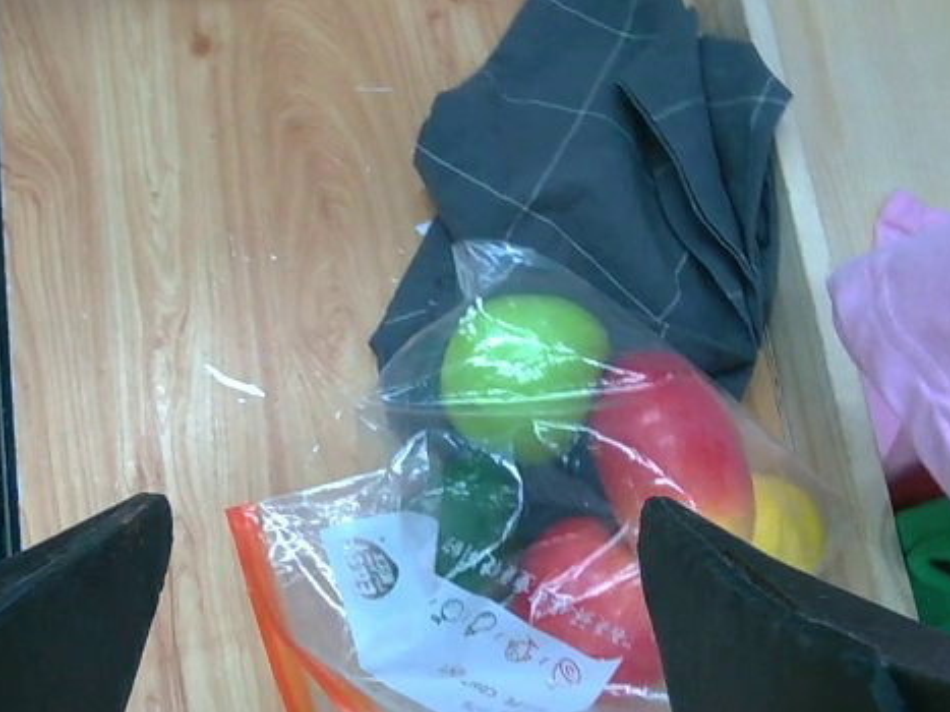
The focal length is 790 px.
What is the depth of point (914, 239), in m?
0.24
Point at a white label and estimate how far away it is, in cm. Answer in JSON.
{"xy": [452, 651], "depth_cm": 29.8}
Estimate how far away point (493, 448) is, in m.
0.32
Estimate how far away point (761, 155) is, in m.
0.41
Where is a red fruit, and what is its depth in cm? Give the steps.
Pixel: (666, 438)
Edge pixels: (593, 446), (741, 443)
Apparent span = sqrt((741 - 593)^2 + (446 - 443)^2) = 148 px
Actual span ≈ 6.1 cm
Depth = focal length * actual span / apparent span = 790 * 6.1 / 148 = 32.6 cm
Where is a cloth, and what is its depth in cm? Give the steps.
Pixel: (607, 145)
Edge pixels: (416, 150), (776, 229)
Apparent span = sqrt((776 - 416)^2 + (229 - 150)^2) = 369 px
Actual span ≈ 19.7 cm
Depth = focal length * actual span / apparent span = 790 * 19.7 / 369 = 42.2 cm
